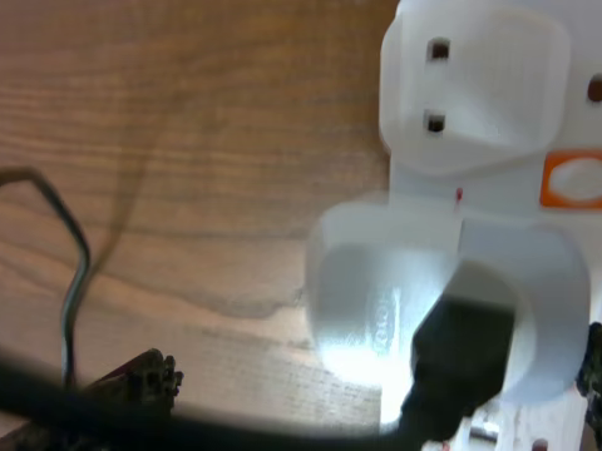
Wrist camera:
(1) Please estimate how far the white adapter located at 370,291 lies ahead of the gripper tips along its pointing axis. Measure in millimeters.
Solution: roughly 9 mm
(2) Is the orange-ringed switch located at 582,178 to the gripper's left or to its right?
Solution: right
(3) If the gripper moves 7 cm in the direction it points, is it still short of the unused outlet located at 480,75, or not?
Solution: no
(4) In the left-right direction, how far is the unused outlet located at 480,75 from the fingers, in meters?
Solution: right: 0.031 m
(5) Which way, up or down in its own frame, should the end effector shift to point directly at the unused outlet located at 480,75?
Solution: up
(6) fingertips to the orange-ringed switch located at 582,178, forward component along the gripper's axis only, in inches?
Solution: roughly 1.1 in
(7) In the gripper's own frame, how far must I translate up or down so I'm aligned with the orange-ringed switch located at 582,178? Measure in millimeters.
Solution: up: 39 mm
